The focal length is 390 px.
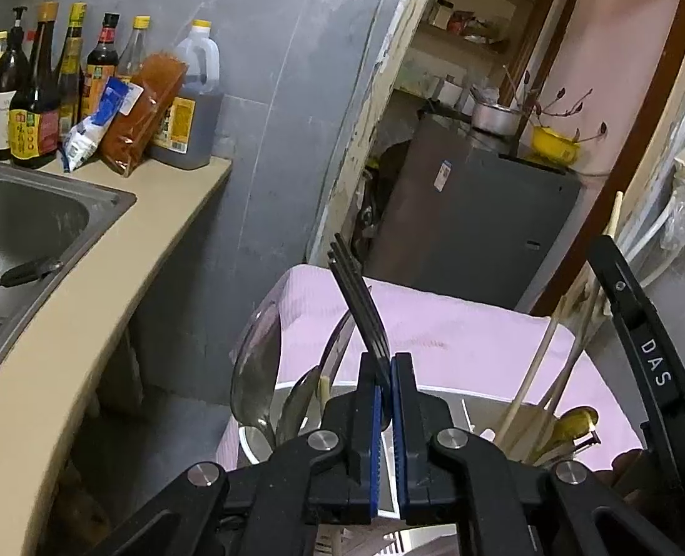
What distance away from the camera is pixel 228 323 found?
920mm

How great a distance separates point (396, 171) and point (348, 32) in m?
1.073

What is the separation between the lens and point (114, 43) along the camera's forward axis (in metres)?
0.538

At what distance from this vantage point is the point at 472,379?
15.53 inches

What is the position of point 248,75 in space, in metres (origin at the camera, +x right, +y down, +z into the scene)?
(-0.178, -0.359, 0.611)

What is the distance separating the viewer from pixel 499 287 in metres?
1.368

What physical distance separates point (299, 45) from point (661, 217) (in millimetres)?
857

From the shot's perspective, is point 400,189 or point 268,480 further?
point 400,189

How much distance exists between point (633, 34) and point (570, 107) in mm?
454

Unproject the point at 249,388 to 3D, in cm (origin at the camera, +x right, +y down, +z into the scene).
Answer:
(-3.5, 4.1, 13.8)

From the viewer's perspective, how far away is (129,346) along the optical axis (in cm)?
84.2

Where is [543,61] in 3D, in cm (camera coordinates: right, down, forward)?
(97.8, -108.2, 150.1)

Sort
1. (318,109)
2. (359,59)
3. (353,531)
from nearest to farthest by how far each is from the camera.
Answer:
(353,531), (359,59), (318,109)

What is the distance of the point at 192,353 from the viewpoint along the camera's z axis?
97.1cm

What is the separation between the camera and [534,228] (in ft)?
4.047

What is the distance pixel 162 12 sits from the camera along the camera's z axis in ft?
1.724

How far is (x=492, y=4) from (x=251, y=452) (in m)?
2.246

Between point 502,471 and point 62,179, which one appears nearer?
point 502,471

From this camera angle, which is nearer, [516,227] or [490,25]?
[516,227]

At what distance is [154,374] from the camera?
39.84 inches

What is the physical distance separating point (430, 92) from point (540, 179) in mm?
914

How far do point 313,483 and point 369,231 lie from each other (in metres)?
1.771

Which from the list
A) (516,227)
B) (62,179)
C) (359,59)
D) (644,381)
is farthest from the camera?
(516,227)
